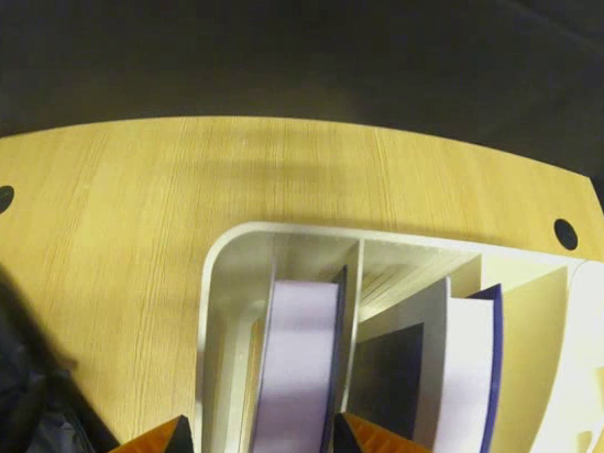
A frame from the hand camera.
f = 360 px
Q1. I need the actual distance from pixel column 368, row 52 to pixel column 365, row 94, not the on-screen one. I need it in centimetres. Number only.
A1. 8.4

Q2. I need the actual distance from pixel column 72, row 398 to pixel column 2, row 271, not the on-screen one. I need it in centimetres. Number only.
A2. 23.0

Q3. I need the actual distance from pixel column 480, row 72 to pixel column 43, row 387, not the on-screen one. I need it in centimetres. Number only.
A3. 57.2

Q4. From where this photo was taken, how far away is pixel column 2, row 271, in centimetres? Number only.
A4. 34.7

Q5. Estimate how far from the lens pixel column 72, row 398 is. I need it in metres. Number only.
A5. 0.273

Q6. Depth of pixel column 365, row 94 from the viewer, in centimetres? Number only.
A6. 37.9

